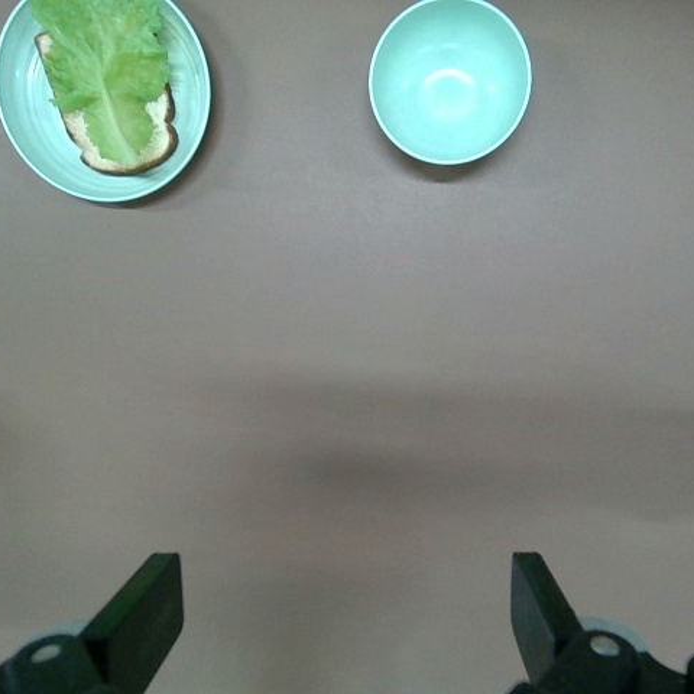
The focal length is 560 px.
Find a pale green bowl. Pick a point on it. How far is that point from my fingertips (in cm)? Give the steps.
Where the fingertips would meet: pixel (348, 565), depth ≈ 16.4 cm
Pale green bowl: pixel (451, 71), depth ≈ 49.9 cm
Ahead = object depth - fingertip depth = 49.9 - 16.4 = 33.5 cm
Right of the fingertips ≈ 7.2 cm
Down from the fingertips ≈ -31.5 cm
Straight-line distance = √(ahead² + right² + down²) = √(33.5² + 7.2² + (-31.5)²) = 46.5 cm
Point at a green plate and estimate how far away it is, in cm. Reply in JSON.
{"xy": [33, 123], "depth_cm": 52.2}
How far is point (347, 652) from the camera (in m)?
0.61
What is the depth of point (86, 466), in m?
0.58
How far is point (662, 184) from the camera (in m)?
0.52
